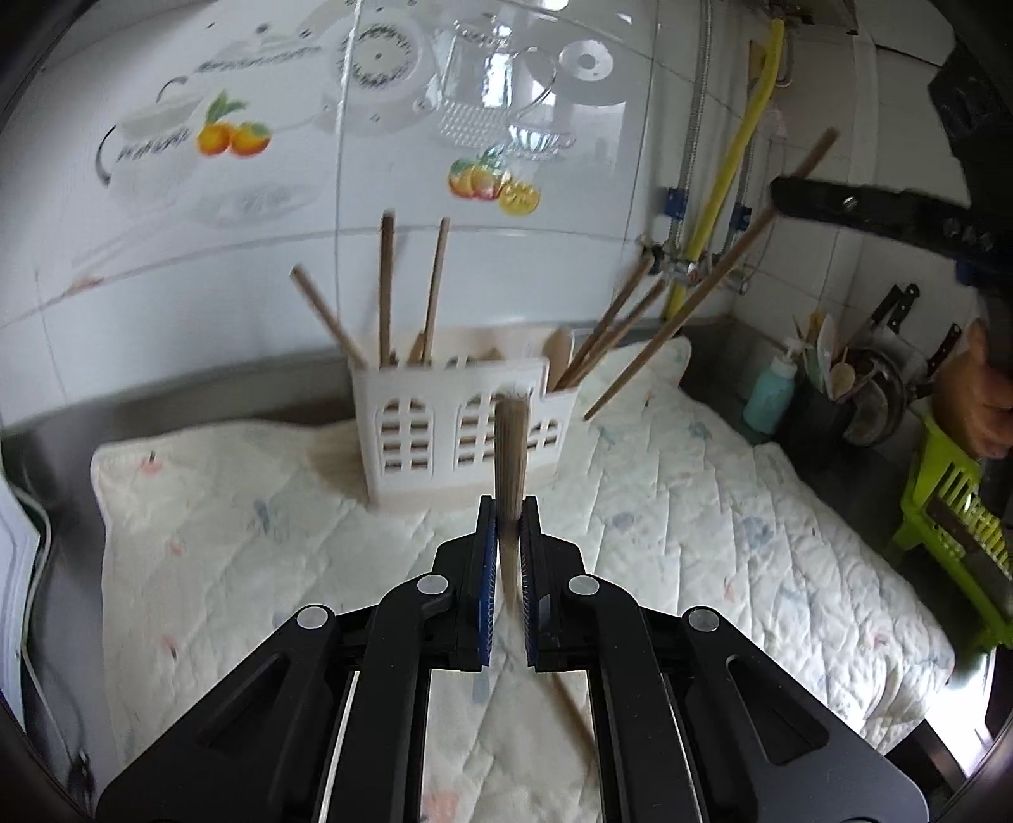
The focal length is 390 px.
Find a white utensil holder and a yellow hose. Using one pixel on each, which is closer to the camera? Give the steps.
White utensil holder: pixel (423, 421), depth: about 28.9 cm
Yellow hose: pixel (704, 226), depth: about 45.0 cm
Comparison: 28.9 < 45.0
Answer: white utensil holder
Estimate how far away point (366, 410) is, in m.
0.269
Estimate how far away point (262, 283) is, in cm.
27.3
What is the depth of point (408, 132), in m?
0.262
